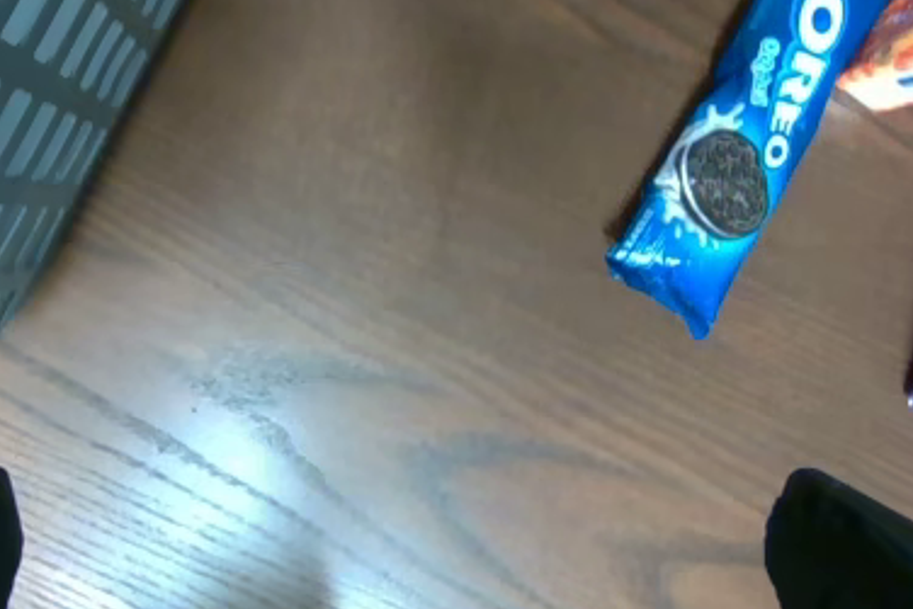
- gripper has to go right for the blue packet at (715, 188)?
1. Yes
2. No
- 1
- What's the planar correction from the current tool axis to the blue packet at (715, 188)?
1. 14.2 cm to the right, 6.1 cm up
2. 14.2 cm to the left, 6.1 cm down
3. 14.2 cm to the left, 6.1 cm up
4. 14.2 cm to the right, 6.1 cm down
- 4
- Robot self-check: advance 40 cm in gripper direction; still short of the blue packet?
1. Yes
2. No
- 2
